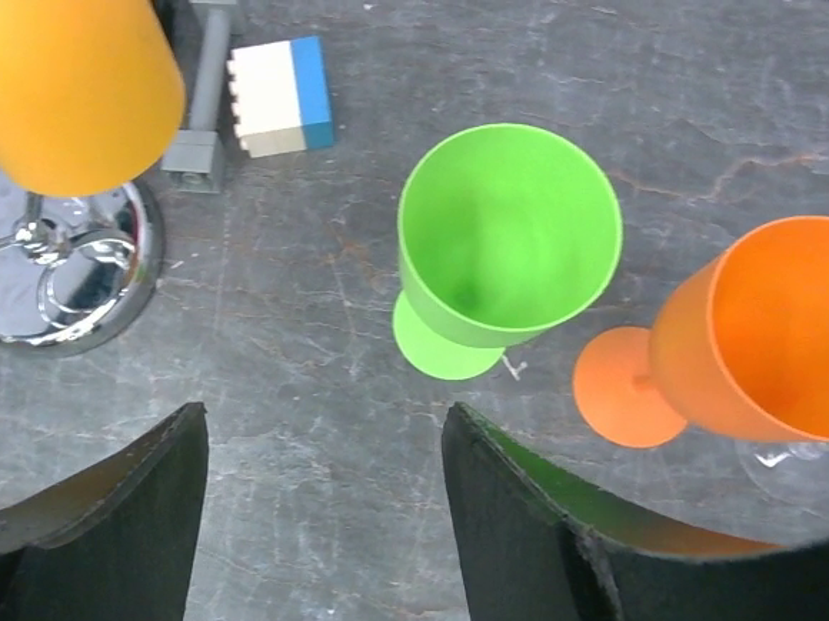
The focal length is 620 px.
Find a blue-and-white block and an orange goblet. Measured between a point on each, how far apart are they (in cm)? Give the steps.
Blue-and-white block: pixel (278, 72), depth: about 40.1 cm
Orange goblet: pixel (786, 356), depth: about 27.7 cm
Difference across the image: about 30.2 cm
Depth difference = 40.1 - 27.7 = 12.4 cm
Straight-line distance = sqrt(difference across the image^2 + depth difference^2) = sqrt(30.2^2 + 12.4^2) = 32.6 cm
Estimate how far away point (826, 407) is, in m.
0.240
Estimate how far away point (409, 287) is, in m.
0.250
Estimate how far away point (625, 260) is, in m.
0.394
